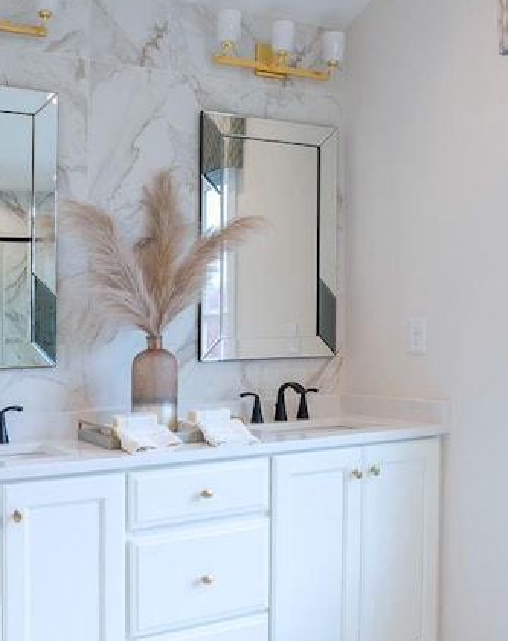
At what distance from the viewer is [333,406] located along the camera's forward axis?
315 centimetres

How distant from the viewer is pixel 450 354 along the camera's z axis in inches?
108

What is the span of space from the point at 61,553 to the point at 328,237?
1.65 metres

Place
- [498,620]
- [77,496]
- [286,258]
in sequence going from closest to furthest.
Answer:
[77,496] < [498,620] < [286,258]

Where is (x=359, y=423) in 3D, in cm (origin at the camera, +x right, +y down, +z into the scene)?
(37, 37, 293)

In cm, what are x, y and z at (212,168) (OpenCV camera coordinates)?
(-15, -51, 288)

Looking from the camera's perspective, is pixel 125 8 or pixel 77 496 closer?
pixel 77 496

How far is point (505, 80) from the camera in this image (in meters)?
2.59

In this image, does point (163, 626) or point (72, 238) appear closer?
point (163, 626)

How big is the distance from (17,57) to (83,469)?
1305 millimetres

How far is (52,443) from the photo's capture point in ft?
7.90

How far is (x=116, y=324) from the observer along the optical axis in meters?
2.65

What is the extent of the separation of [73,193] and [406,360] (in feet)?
4.11

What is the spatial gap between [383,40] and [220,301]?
3.54ft

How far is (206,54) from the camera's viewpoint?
2.92 meters

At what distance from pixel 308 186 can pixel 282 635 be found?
1.59m

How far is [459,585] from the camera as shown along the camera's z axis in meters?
2.68

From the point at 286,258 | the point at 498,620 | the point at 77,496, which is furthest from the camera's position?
the point at 286,258

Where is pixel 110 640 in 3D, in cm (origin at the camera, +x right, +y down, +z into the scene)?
(-37, 82, 202)

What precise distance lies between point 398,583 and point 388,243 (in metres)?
1.18

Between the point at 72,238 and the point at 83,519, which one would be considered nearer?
the point at 83,519

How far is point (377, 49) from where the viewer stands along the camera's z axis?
122 inches

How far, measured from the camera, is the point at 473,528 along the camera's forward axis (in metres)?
2.65
